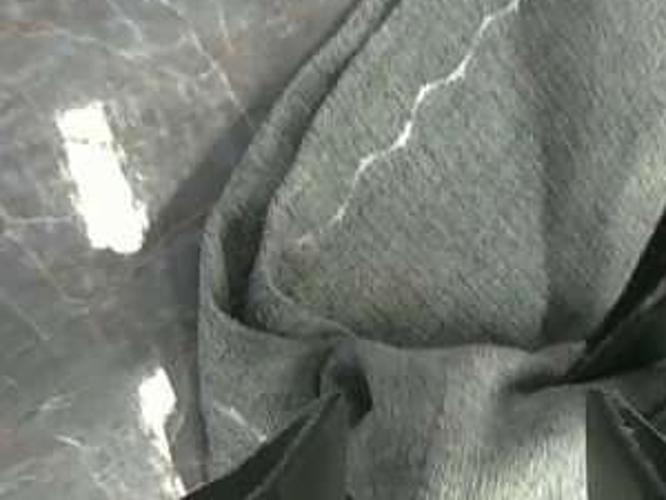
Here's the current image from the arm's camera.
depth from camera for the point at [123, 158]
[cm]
16.3 cm.

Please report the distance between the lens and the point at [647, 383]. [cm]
20.9 cm.

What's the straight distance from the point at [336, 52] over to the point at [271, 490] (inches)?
4.2 in.

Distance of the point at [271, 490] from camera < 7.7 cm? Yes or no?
No.

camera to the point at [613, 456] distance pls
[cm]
11.2 cm.

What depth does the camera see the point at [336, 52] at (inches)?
7.2 in.

